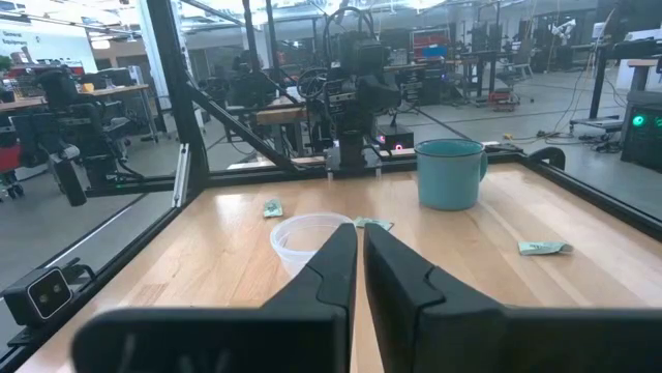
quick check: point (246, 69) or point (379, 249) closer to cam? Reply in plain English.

That would be point (379, 249).

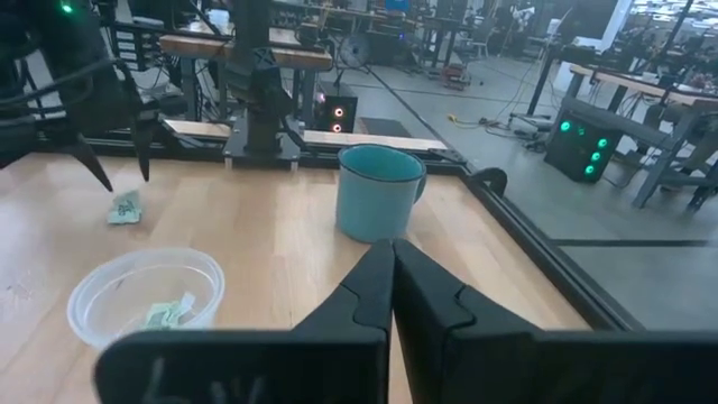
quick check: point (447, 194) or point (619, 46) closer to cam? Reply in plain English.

That would be point (447, 194).

